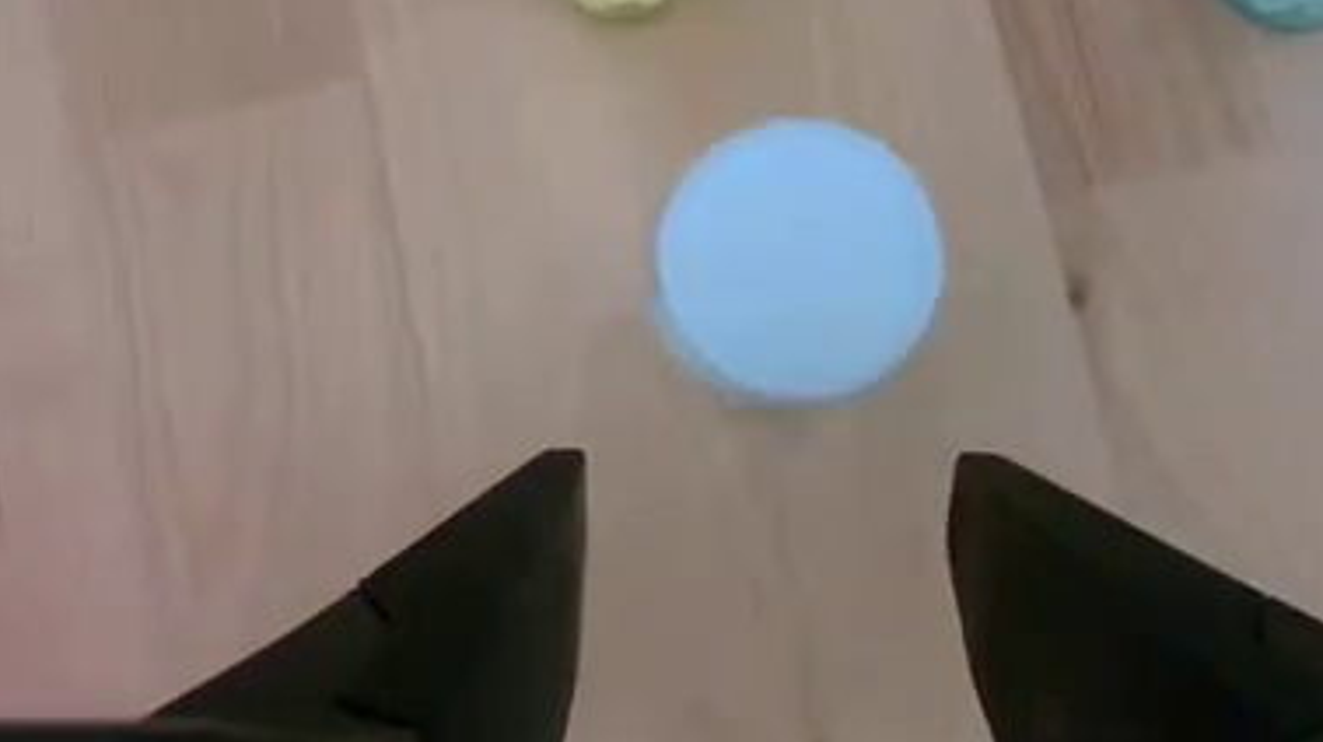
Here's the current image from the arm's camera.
**Edge to edge, how wide is the white-capped bottle in millimeters? Tell me briefly.**
Around 26 mm, I'd say.

**Say the depth of the white-capped bottle. Measure in millimeters. Tell me briefly.**
Somewhere near 103 mm.

